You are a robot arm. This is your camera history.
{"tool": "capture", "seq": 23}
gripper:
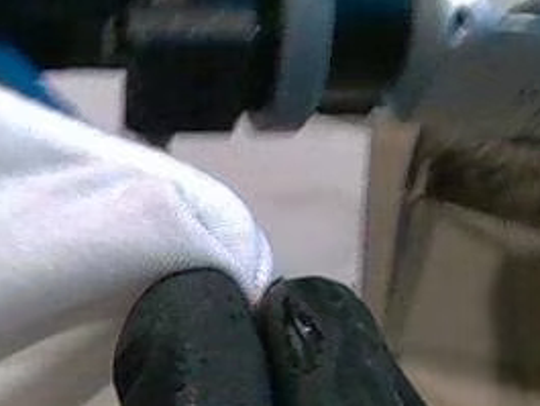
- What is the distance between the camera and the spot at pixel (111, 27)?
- 19.5 centimeters
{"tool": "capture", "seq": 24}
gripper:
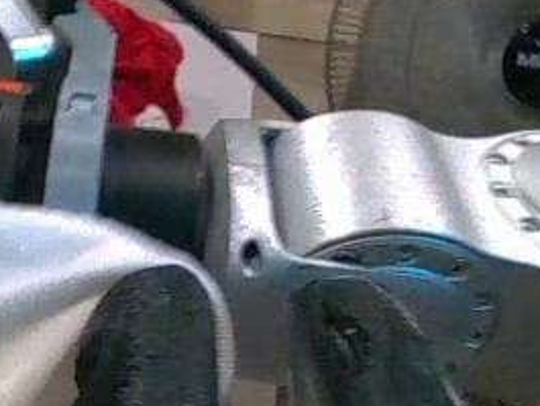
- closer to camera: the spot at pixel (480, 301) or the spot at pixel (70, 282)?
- the spot at pixel (70, 282)
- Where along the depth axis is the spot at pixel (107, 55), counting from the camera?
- 18.7 centimeters
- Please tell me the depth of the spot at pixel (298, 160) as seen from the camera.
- 18.1 centimeters
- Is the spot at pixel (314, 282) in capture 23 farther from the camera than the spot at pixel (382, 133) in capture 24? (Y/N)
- N
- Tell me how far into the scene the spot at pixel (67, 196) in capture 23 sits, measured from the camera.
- 9.1 centimeters
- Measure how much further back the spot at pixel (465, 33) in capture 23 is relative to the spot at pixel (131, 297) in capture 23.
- 11.1 centimeters
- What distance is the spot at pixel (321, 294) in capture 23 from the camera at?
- 8.3 centimeters
